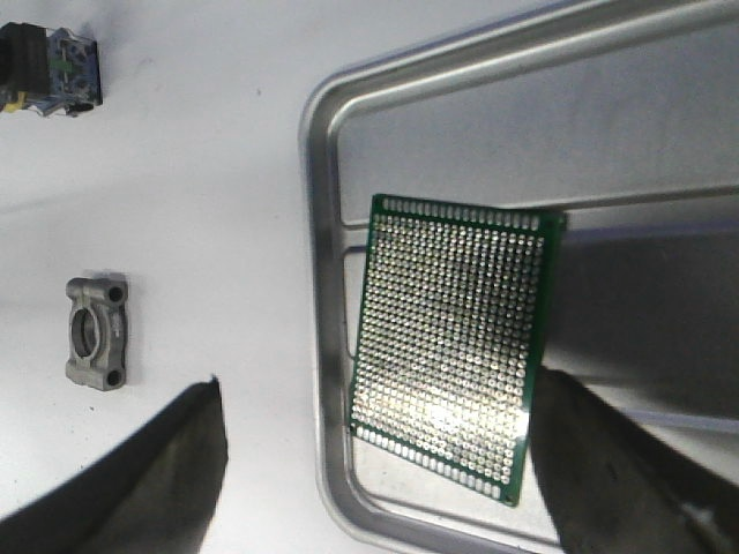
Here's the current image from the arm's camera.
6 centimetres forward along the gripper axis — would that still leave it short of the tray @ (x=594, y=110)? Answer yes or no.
No
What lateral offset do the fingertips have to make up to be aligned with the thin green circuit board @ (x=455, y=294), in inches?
I'd say 0.9 inches right.
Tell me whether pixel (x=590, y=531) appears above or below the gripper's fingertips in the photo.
In the photo, pixel (x=590, y=531) is below the gripper's fingertips.
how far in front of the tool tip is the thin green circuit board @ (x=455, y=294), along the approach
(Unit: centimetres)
Close to 5.5 centimetres.
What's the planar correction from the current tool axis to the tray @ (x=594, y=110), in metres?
Move 0.054 metres right and 0.057 metres up.
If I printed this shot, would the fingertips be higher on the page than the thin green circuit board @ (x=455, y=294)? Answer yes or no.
No.
